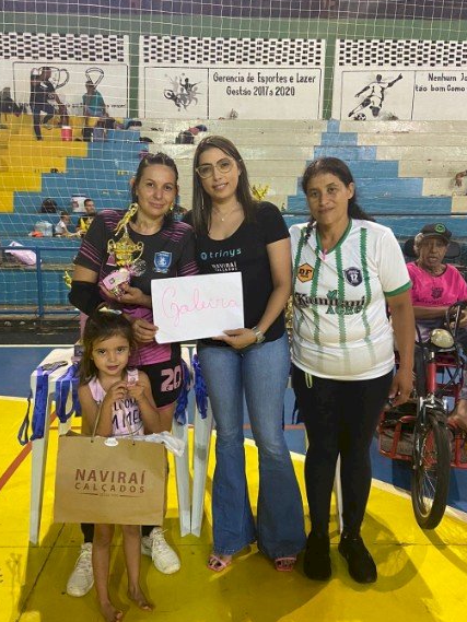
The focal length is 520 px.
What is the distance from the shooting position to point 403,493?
9.31 ft

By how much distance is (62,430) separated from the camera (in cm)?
274

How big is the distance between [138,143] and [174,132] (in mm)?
643

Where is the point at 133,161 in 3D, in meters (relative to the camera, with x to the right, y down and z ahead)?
(-1.61, -2.42, 8.34)

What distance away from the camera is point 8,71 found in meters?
8.45

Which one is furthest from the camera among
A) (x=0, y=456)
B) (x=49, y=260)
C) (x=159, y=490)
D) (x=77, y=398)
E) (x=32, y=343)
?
(x=49, y=260)

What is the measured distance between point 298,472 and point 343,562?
2.48ft

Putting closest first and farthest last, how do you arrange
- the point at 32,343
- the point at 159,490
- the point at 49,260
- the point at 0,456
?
1. the point at 159,490
2. the point at 0,456
3. the point at 32,343
4. the point at 49,260

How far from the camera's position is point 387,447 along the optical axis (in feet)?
9.97

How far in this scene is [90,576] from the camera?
83.4 inches

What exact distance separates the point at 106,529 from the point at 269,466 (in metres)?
0.66

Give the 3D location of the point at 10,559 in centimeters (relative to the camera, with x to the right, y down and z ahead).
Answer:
(-97, 108, 228)

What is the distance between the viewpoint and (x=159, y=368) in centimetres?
208

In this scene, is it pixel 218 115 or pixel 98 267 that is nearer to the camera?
pixel 98 267

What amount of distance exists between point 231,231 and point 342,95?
825 cm

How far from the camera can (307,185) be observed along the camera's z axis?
1.95 meters

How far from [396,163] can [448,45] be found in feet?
7.52

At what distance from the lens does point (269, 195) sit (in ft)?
28.3

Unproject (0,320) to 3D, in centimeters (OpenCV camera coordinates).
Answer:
(-289, 12, 643)

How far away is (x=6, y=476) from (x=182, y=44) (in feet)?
26.5

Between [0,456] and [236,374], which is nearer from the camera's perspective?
[236,374]

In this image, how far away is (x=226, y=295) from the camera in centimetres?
192

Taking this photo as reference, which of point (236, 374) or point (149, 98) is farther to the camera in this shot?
point (149, 98)
